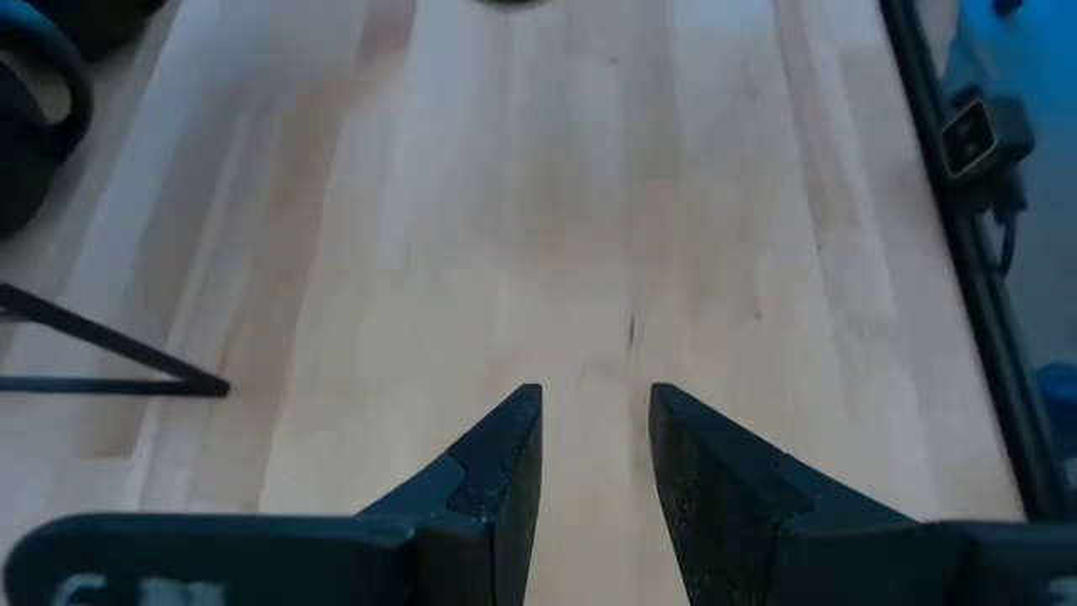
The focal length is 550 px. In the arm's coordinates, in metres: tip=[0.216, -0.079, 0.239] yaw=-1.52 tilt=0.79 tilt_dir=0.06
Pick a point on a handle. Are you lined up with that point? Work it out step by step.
Handle: pixel (31, 36)
Spot straight below the gripper: (563, 514)
Offset right in the picture ≈ -0.208 m
Offset up in the picture ≈ 0.153 m
Picture right, in the arm's axes = (cos(yaw), sin(yaw)) = (cos(-1.52), sin(-1.52)) = (0.051, -0.999)
Picture up, in the arm's axes = (-sin(yaw), cos(yaw)) = (0.999, 0.051)
Move = offset right * picture right + offset up * picture up = -0.208 * (0.051, -0.999) + 0.153 * (0.999, 0.051) = (0.142, 0.216) m
New position = tip + move = (0.216, -0.079) + (0.142, 0.216) = (0.358, 0.137) m
Length of the move = sqrt(0.142^2 + 0.216^2) = 0.258 m
Lined up (within 0.02 m)? 0.258 >= 0.02, so no
